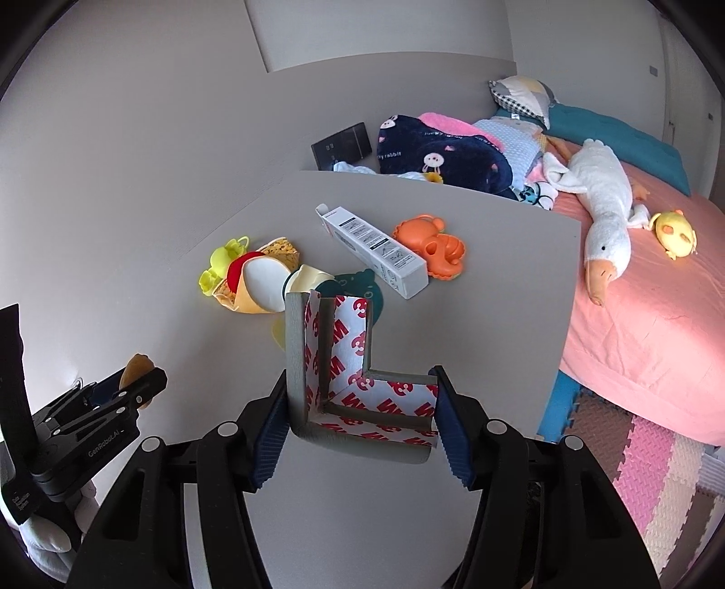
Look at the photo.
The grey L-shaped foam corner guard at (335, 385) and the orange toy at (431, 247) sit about 162 mm from each other.
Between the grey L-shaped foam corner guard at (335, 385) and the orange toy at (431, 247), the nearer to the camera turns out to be the grey L-shaped foam corner guard.
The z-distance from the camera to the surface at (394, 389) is 104 mm.
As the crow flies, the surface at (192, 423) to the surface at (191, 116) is 419 mm.
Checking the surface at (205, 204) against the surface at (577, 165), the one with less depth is the surface at (205, 204).
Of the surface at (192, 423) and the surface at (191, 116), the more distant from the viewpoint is the surface at (191, 116).
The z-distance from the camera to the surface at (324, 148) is 515 mm.
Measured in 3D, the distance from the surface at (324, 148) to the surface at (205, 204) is 276 mm.
